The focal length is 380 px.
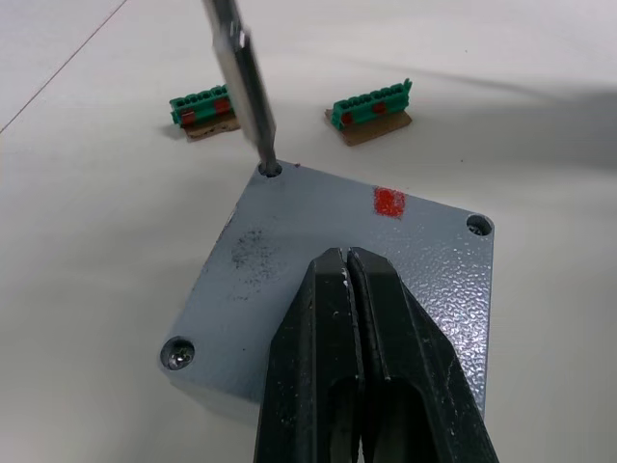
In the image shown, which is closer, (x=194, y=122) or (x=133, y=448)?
(x=133, y=448)

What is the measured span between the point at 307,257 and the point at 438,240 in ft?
0.121

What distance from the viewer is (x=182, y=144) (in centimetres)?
19.0

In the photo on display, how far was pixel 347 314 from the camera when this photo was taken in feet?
0.231

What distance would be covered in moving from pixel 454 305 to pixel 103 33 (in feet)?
0.868

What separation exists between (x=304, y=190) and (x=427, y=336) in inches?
2.23

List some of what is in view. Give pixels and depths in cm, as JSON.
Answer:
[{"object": "gray lid", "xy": [405, 260], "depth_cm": 10.0}]

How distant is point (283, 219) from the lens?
10.4 cm

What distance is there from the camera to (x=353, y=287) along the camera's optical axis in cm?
8.7

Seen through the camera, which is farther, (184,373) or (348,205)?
(348,205)

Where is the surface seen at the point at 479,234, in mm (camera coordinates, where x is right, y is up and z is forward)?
(49, -1, 109)

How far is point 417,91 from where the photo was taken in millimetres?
222

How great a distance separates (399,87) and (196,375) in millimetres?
175

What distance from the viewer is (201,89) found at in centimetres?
21.3

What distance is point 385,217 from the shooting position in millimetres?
107

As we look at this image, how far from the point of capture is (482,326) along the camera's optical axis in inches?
3.61

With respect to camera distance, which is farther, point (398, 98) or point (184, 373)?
point (398, 98)

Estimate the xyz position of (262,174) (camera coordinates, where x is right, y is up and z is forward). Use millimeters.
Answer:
(-14, 17, 112)
